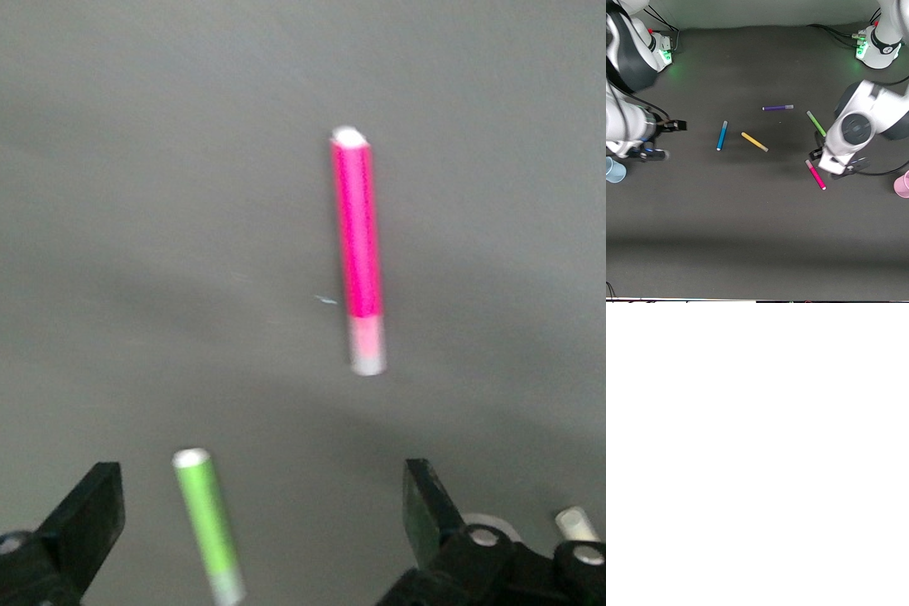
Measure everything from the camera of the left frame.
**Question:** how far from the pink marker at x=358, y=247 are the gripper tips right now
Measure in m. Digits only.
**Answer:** 0.139

